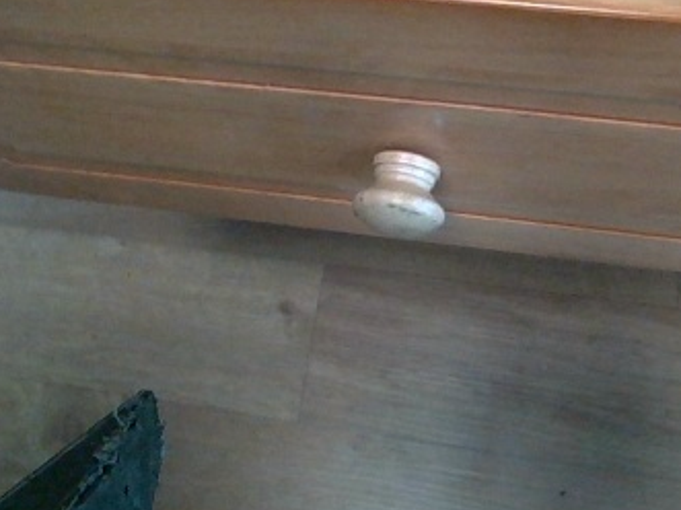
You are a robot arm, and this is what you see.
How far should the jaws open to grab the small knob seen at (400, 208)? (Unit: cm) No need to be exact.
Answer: 2 centimetres
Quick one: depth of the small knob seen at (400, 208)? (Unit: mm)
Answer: 213 millimetres
